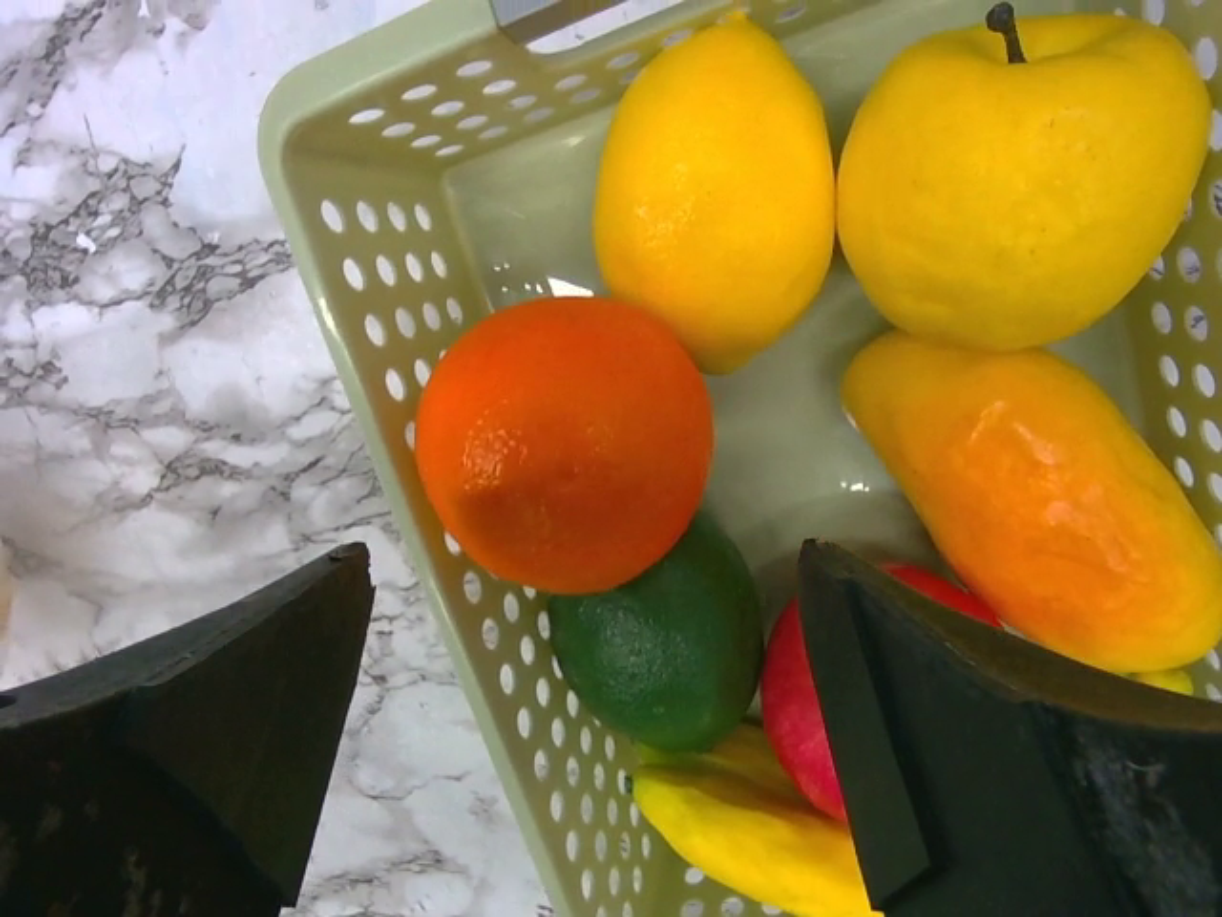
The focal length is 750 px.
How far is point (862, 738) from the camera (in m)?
0.11
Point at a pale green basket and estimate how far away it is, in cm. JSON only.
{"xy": [430, 148], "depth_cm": 21.4}
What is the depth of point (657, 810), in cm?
23.5
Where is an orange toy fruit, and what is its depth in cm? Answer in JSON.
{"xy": [566, 415], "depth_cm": 16.3}
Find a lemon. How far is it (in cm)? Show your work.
Location: (715, 199)
Endpoints: (621, 103), (823, 278)
Size in the image = sqrt((823 - 621)**2 + (278 - 103)**2) = 267 px
Physical size ~ 6.7 cm
Depth = focal length * physical size / size in the image = 750 * 6.7 / 267 = 18.8 cm
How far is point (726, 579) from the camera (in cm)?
22.3
